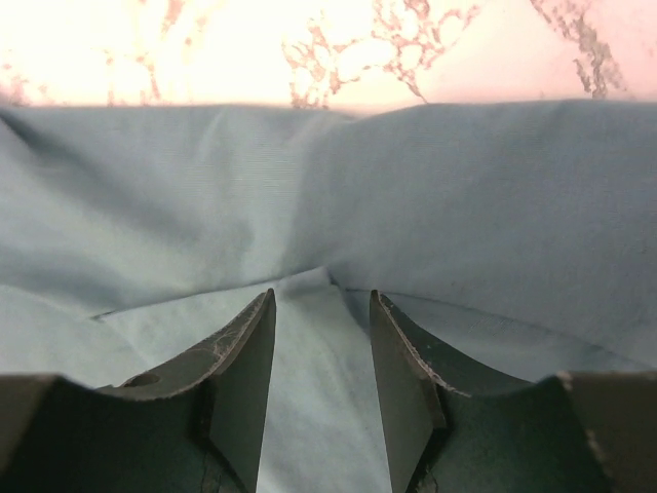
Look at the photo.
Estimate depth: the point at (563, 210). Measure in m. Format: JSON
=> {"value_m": 0.138}
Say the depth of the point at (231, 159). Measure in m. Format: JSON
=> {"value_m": 0.181}
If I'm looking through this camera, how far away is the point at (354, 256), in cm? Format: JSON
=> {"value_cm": 16.5}
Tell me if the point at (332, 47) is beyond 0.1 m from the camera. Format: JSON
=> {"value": true}
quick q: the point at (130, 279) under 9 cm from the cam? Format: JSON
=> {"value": false}
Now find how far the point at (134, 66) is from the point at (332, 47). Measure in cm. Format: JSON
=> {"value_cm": 10.3}
